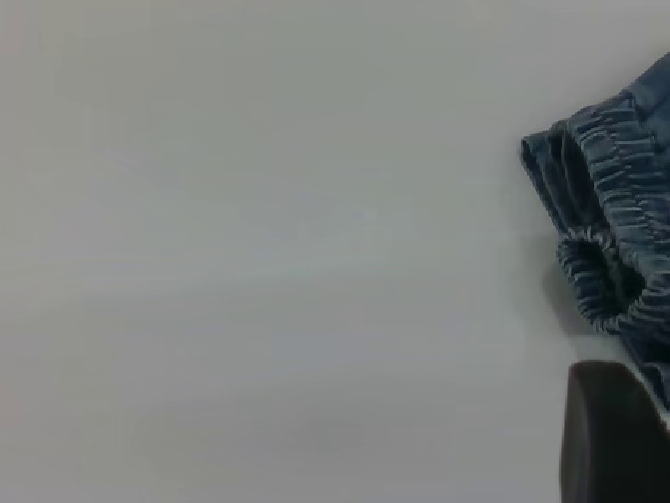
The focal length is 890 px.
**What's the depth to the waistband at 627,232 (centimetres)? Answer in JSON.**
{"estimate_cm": 43.0}

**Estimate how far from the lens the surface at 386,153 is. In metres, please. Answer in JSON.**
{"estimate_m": 0.550}

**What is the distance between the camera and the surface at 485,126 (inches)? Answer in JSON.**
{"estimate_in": 22.1}

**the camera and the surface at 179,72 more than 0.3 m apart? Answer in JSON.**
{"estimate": true}

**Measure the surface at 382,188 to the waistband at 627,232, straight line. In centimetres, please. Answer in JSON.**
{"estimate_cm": 15.7}

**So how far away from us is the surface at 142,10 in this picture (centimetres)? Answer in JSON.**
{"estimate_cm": 62.7}

